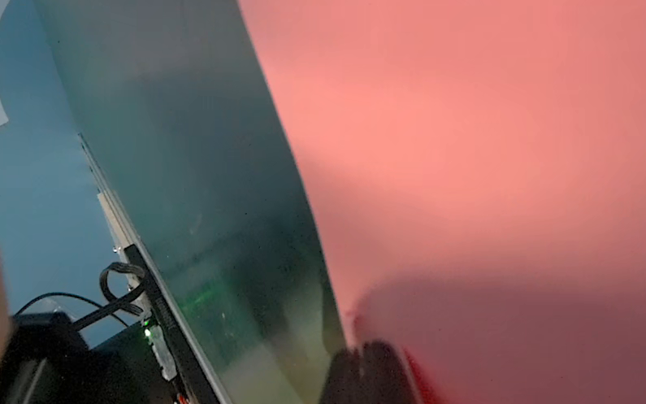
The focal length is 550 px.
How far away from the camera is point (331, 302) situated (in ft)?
0.379

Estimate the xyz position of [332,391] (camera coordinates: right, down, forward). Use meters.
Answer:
(0.002, 0.025, 0.089)

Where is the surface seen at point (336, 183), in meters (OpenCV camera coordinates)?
(0.002, -0.003, 0.087)

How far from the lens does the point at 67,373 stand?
0.483 feet

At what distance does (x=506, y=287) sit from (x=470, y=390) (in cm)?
2.4

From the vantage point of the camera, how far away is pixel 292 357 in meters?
0.163

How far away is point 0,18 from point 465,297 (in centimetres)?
61.1

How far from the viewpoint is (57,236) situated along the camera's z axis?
0.690m

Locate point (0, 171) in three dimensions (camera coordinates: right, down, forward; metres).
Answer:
(-0.347, -0.037, 0.617)

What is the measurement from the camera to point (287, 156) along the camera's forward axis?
101mm

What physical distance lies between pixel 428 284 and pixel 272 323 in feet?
0.319

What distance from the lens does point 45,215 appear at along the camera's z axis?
0.669 metres

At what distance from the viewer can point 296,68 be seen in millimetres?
80

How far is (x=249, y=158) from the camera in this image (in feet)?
0.405

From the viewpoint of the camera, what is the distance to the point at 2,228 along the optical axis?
25.61 inches
